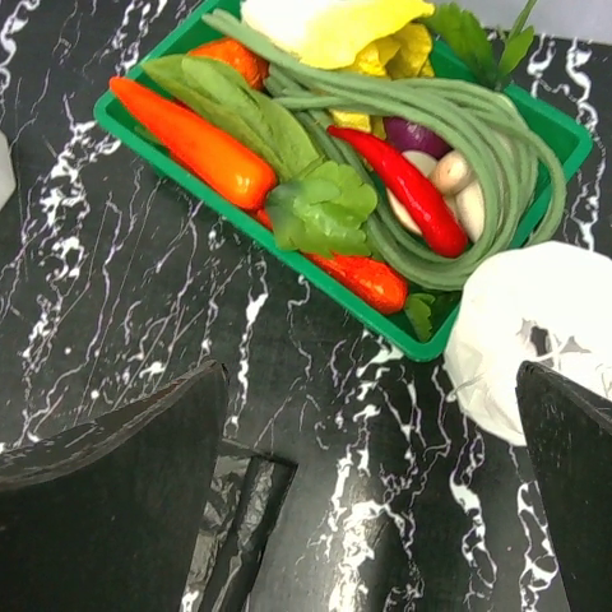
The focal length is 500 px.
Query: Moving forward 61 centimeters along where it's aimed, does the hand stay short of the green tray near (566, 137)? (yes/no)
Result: No
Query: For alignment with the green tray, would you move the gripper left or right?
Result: right
